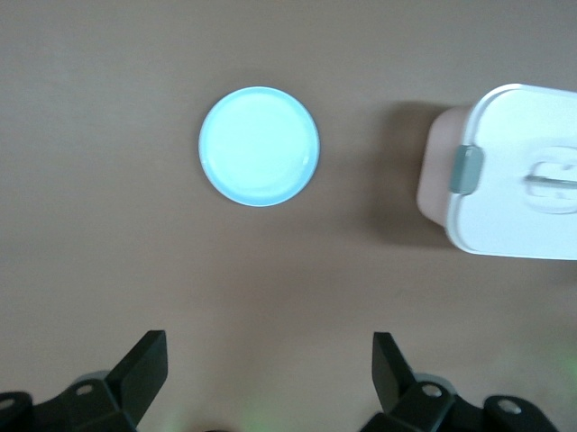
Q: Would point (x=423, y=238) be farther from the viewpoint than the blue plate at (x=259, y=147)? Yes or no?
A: yes
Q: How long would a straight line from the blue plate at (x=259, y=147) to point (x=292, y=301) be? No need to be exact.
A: 0.29 metres
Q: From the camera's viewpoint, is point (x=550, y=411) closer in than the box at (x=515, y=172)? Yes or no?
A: no
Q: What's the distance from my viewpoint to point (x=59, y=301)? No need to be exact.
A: 0.57 metres
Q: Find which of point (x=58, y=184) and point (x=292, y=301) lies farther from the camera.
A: point (x=292, y=301)
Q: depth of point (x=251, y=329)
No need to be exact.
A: 0.65 metres
